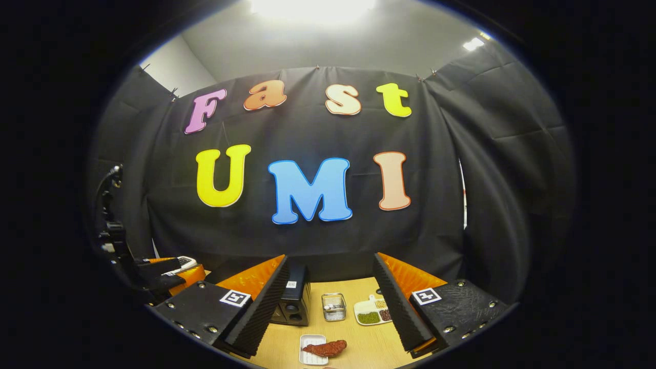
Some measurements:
What is the distance between the camera and the spot at pixel (x=381, y=233)? [cm] A rough figure will do. Reply in plain English. About 70 cm from the camera.
What distance is the spot at pixel (x=426, y=146) from the camera at? [cm] A rough figure will do. Reply in plain English. Somewhere near 76 cm.
At what distance from the camera does the spot at pixel (x=412, y=253) appear? [cm] A rough figure will do. Reply in plain English. Its depth is about 71 cm.
Depth to the spot at pixel (x=400, y=247), please. [cm] A rough figure will do. Reply in plain English. Roughly 71 cm from the viewpoint.
distance from camera to the spot at pixel (x=316, y=251)? [cm] A rough figure will do. Reply in plain English. I'd estimate 66 cm.
